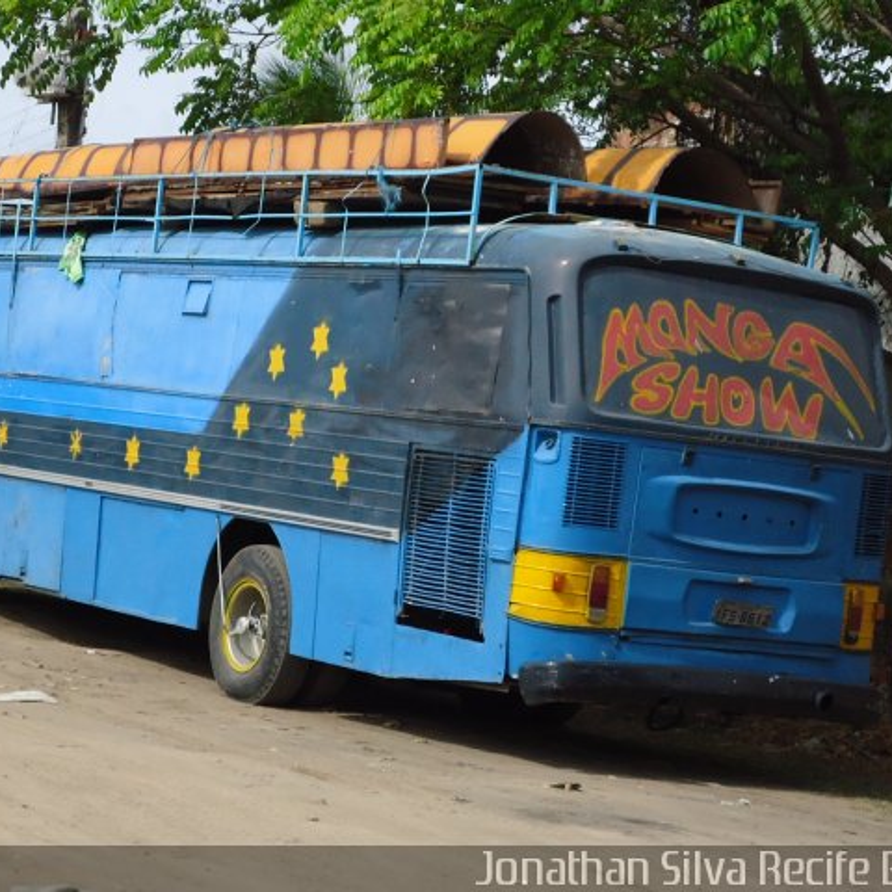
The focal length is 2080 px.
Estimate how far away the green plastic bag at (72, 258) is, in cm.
1445.3
